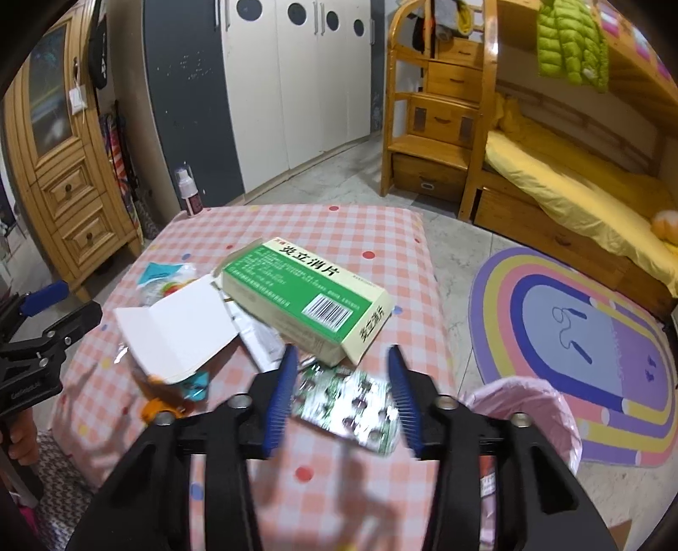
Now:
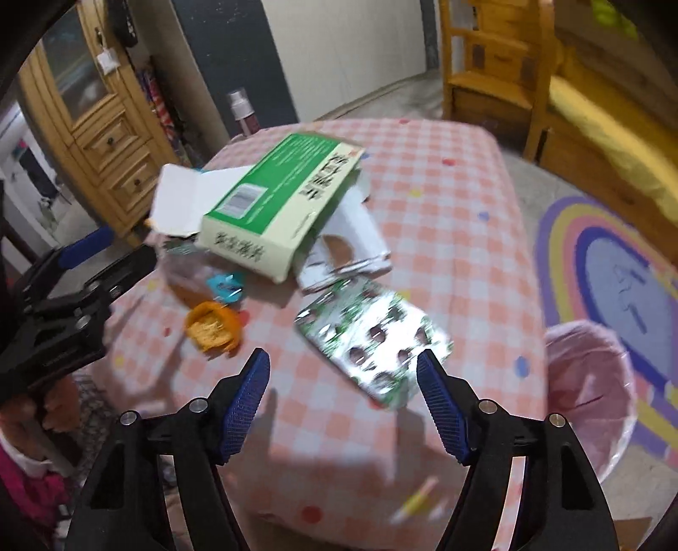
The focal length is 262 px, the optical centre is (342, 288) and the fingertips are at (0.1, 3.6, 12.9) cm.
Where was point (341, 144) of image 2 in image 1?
[272, 240]
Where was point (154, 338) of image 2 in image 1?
[113, 415]
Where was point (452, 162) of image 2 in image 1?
[372, 254]
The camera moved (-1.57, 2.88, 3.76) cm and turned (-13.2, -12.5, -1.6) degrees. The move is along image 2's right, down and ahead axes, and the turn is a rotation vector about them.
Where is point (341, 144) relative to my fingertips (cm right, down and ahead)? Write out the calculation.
In image 1: (272, 240)
Lens distortion: too large to triangulate
Depth ≈ 21.9 cm
Right of the camera ≈ -0.1 cm
Down from the camera ≈ -13.5 cm
From the fingertips = (right, down, depth) - fingertips = (-0.1, -13.5, 21.9) - (0.1, 3.6, 12.9) = (-0.2, -17.1, 9.0) cm
Between the fingers? no
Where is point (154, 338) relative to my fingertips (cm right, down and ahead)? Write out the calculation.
In image 1: (113, 415)
Lens distortion: too large to triangulate
Depth ≈ 19.3 cm
Right of the camera ≈ -17.3 cm
Down from the camera ≈ 4.6 cm
From the fingertips = (right, down, depth) - fingertips = (-17.3, 4.6, 19.3) - (0.1, 3.6, 12.9) = (-17.4, 1.0, 6.4) cm
Between the fingers? no
